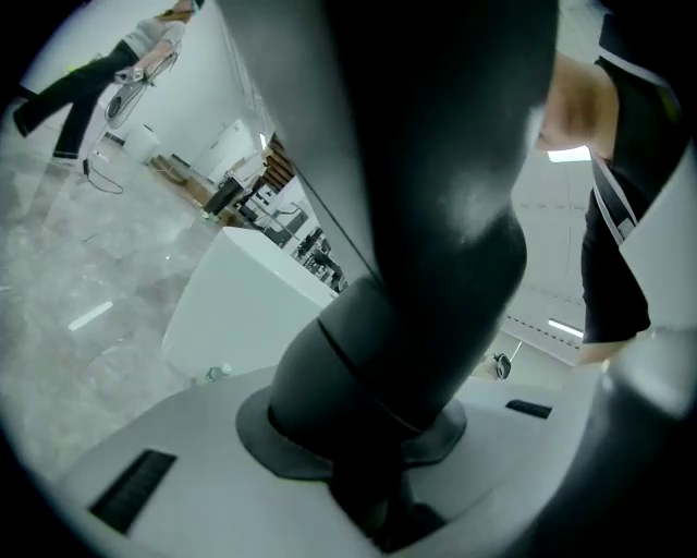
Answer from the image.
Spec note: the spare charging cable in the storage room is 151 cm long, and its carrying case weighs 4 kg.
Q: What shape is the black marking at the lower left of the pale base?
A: Roughly rectangular
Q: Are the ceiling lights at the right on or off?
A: On
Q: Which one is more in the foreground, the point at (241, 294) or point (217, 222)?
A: The point at (241, 294).
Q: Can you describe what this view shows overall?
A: A tilted fisheye view shows a bright indoor workspace with a shiny grey floor and pale walls. A large dark, jointed robot part rises from a light-coloured base in the middle. One person is at the upper left and part of another, in dark clothing, is at the right, with equipment and brown items in the background.
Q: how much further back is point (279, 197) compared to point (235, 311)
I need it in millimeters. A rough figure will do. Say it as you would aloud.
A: Two thousand nine hundred twenty-four millimetres.
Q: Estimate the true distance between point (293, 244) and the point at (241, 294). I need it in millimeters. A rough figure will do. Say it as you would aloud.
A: Three thousand one hundred ninety-six millimetres.
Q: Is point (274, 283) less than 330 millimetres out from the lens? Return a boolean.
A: False
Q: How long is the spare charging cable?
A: 151 cm
